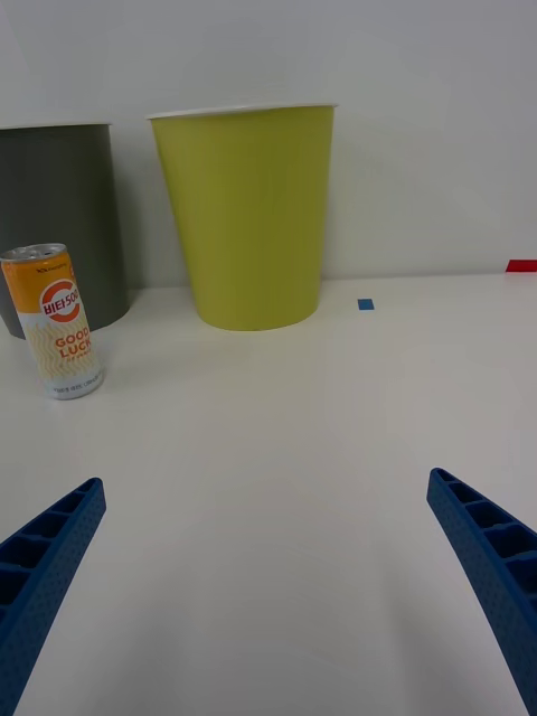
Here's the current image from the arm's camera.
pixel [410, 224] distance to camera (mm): 635
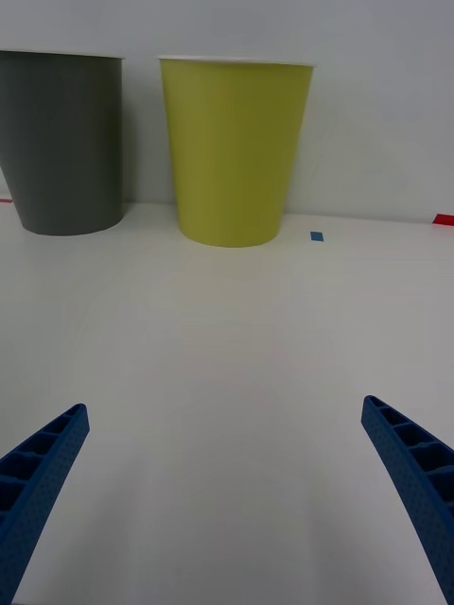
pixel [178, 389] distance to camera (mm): 298
